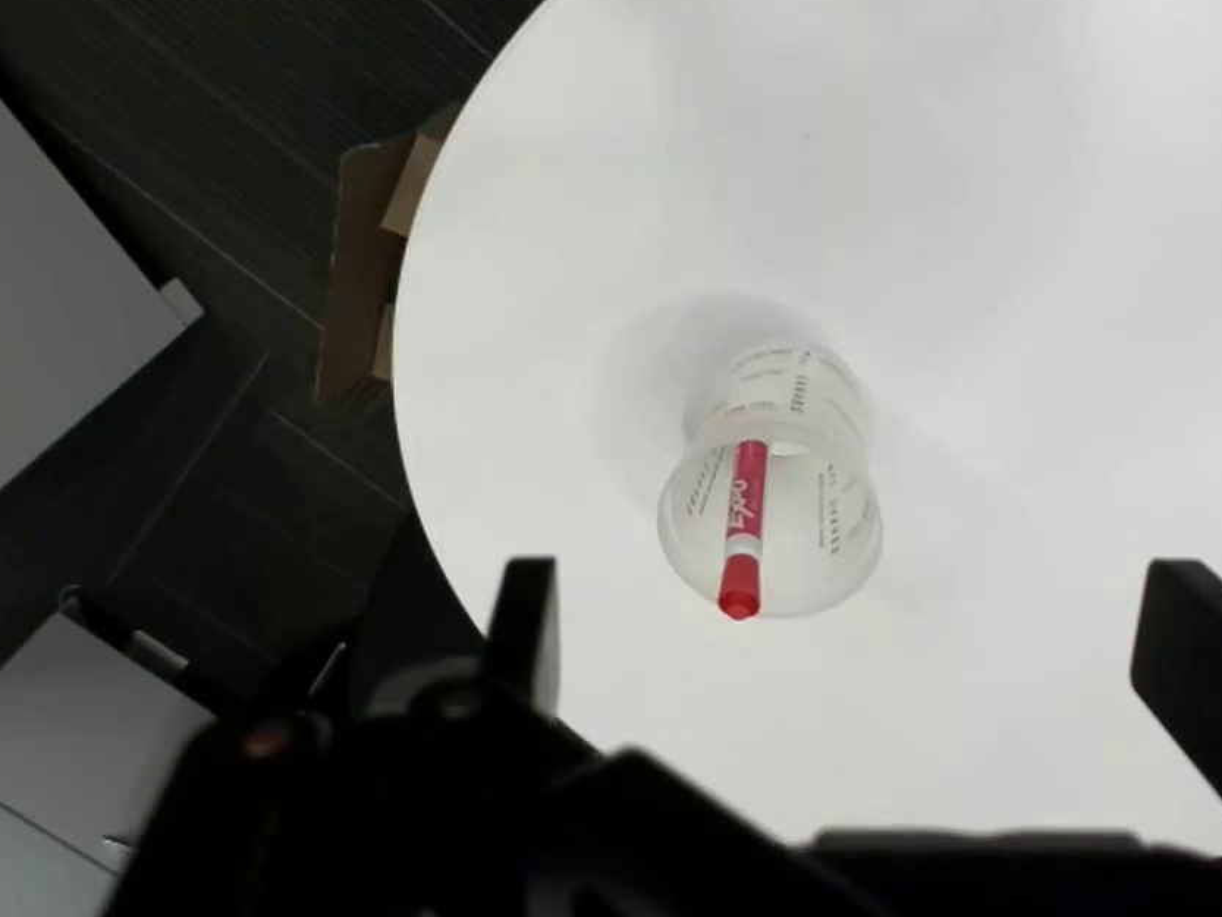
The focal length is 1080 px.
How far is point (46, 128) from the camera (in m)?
1.24
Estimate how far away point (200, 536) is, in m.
1.58
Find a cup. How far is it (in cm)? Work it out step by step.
Position in the image: (832, 517)
Endpoints: (659, 501), (867, 469)
Apparent size = √((867 - 659)² + (501 - 469)²) = 210 px
True size ≈ 8.5 cm
Distance = focal length · true size / apparent size = 1080 · 8.5 / 210 = 43.7 cm
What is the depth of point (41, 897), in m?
1.42
